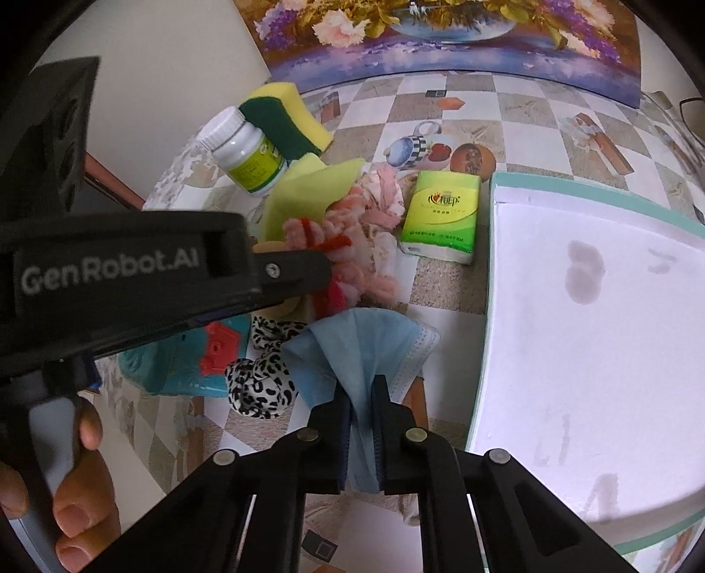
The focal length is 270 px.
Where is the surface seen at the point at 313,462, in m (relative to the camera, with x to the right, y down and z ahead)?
(-0.013, 0.044, 0.069)

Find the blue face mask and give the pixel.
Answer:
(366, 348)

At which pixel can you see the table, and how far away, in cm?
[520, 119], 18.1 cm

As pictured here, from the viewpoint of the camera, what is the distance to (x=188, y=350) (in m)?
0.15

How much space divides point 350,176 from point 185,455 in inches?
11.33

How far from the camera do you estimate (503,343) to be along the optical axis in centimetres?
14.1

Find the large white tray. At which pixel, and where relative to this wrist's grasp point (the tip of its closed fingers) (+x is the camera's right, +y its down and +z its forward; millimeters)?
(499, 185), offset (94, -120, 20)

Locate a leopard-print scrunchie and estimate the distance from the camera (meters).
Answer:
(260, 384), 0.145 meters

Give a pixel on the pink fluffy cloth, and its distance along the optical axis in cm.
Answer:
(379, 207), 17.5 cm

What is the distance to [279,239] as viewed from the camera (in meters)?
0.17

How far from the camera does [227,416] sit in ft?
0.65

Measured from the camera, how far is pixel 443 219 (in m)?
0.16

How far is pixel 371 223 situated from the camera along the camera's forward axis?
172 mm

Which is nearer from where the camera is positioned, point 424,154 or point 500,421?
point 500,421

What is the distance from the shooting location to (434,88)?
237mm

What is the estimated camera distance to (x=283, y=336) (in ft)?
0.56

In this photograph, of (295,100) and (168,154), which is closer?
(295,100)

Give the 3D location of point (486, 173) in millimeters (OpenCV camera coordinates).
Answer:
(104, -111, 180)

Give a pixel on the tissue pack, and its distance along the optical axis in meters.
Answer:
[443, 216], 0.158 meters

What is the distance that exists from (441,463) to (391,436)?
2.0cm

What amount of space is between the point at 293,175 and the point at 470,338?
16.1 cm

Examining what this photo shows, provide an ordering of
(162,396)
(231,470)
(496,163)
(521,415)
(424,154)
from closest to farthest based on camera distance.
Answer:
(231,470), (521,415), (496,163), (424,154), (162,396)

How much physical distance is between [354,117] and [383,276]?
9.12 inches
